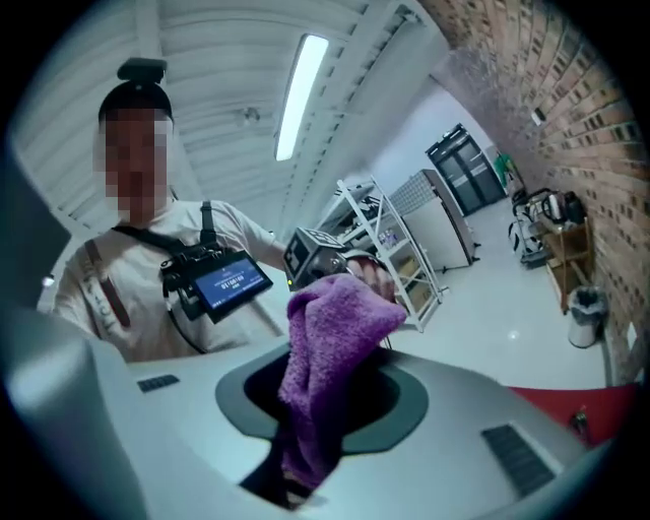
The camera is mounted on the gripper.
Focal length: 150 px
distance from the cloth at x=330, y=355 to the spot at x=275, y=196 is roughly 323 centimetres
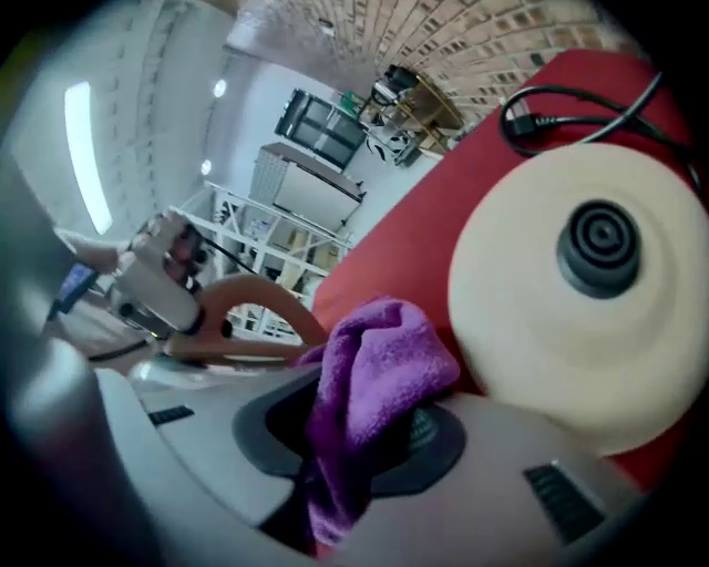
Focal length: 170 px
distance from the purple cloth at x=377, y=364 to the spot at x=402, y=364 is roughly 1 centimetre
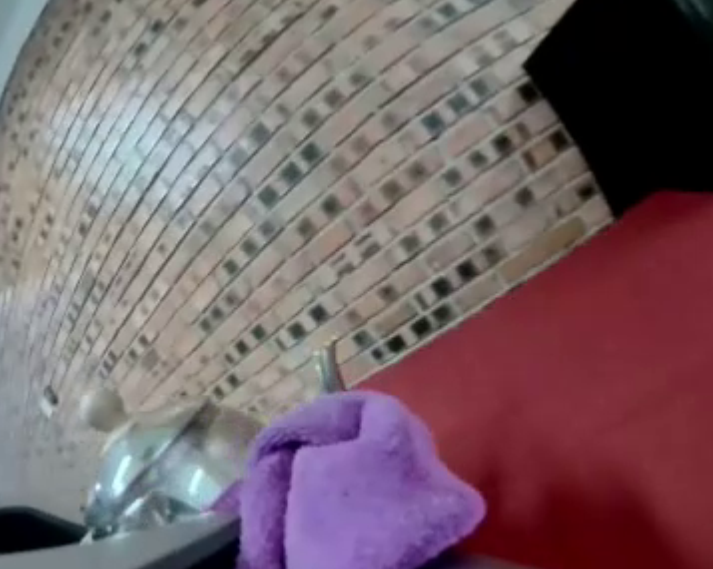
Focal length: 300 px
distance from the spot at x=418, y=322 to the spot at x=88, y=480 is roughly 206 centimetres
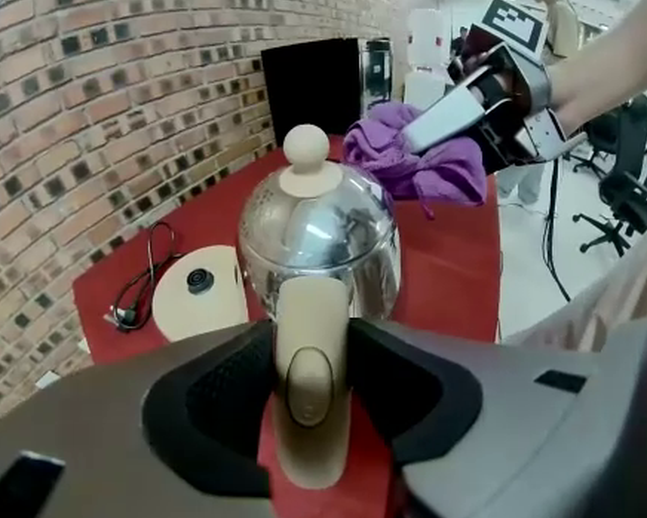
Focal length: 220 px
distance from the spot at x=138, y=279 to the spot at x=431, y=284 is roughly 41 centimetres
